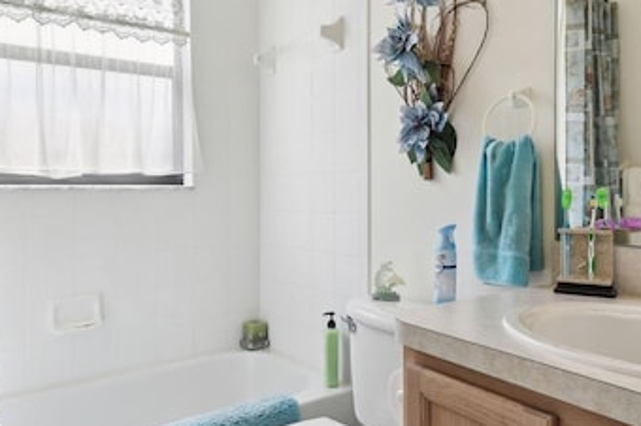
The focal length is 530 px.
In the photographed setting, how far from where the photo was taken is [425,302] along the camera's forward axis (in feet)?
5.57

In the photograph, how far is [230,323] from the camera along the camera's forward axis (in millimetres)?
2594

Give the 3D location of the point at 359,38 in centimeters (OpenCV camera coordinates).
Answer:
(15, -66, 197)

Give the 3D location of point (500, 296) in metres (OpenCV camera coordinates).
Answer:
(0.41, 0.19, 1.20)

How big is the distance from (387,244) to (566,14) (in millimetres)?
928

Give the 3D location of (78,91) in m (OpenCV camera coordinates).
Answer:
(-0.97, -0.50, 2.20)

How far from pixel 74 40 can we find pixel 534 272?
6.35 ft

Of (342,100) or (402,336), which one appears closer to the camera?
(402,336)

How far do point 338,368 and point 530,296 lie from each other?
99 cm

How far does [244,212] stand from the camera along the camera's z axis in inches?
104

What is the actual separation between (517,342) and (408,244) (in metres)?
0.93

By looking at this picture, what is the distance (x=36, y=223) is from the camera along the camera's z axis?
7.04ft

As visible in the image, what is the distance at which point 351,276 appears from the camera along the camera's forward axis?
2066mm

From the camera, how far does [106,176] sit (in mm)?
2315

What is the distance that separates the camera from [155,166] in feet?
7.83

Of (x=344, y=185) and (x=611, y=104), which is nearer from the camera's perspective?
(x=611, y=104)

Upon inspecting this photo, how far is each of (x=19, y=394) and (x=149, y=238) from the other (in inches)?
29.3

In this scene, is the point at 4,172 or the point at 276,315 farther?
the point at 276,315

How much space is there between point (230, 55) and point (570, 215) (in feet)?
5.92

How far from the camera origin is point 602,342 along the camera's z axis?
3.38 feet

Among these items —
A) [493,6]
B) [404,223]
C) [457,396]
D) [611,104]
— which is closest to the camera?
[457,396]

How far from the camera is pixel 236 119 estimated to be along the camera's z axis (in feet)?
8.47

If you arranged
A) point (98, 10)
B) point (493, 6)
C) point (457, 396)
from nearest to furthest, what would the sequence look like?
1. point (457, 396)
2. point (493, 6)
3. point (98, 10)
